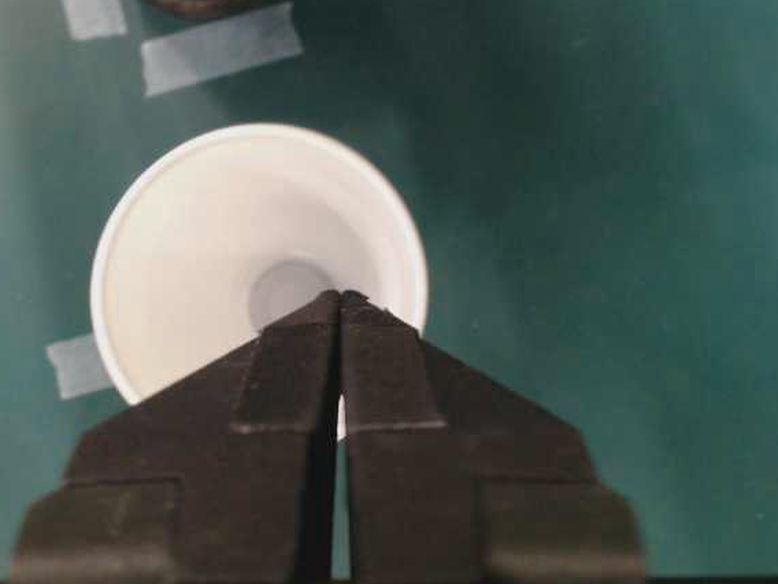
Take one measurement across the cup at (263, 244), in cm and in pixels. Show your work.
True size ~ 7.7 cm
Edge pixels: (90, 288), (407, 209)
Apparent size = sqrt((407 - 90)**2 + (288 - 209)**2) = 327 px
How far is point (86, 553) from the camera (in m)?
0.08
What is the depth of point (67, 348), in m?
0.28
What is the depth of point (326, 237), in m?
0.26
